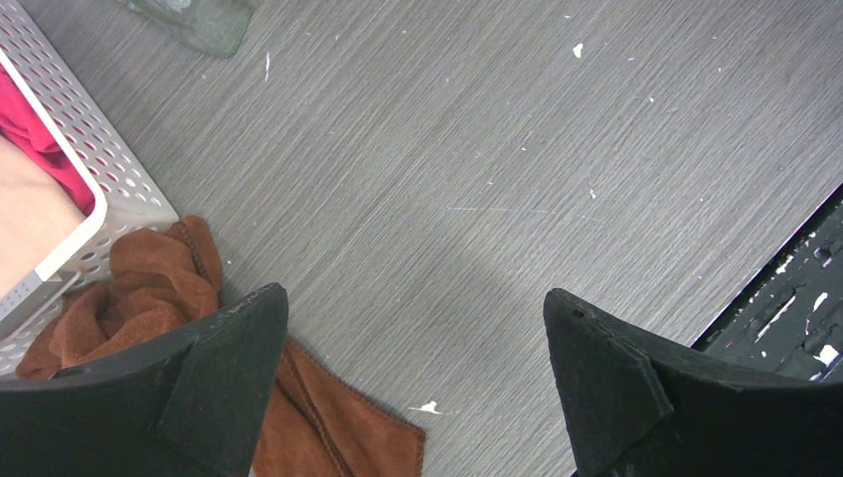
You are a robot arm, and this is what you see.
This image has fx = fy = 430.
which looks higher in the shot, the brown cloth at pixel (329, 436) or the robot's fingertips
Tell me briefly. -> The robot's fingertips are higher in the shot.
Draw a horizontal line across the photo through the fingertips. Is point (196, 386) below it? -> Yep.
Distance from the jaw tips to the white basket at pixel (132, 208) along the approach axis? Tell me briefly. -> It's 12 centimetres.
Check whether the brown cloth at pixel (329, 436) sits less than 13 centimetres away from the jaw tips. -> nope
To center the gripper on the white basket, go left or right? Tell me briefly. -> Confirmed: left.
